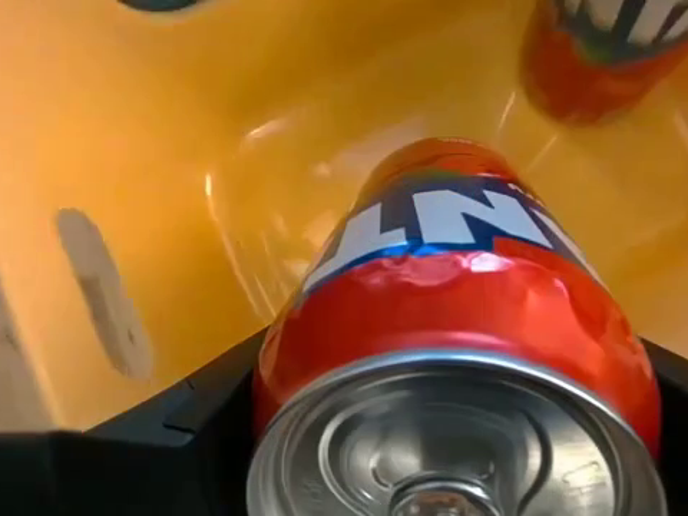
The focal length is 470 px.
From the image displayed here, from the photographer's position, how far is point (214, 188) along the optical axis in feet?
0.80

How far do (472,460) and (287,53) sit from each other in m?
0.20

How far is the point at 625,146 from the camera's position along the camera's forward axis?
0.707 feet

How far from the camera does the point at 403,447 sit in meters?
0.06

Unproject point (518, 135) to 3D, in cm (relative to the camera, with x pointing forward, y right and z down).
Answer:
(22.7, 8.8, -6.2)

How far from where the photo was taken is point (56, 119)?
165 millimetres

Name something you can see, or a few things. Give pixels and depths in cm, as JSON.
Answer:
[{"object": "red soda can", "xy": [452, 287], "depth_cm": 6.0}]

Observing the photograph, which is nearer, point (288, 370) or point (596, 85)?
point (288, 370)

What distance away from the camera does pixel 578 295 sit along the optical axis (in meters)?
0.06

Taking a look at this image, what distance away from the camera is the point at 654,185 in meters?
0.21

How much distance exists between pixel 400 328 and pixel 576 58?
163mm

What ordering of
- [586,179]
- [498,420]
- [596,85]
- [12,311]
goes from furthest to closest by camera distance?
[586,179] > [596,85] > [12,311] > [498,420]

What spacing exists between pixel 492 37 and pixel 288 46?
0.10 m

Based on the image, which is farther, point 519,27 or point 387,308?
point 519,27

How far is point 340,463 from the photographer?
62 millimetres

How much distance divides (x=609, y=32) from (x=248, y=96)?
0.15 meters

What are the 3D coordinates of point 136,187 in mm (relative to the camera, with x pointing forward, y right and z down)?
(199, -84, -29)

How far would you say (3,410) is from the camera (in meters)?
0.27
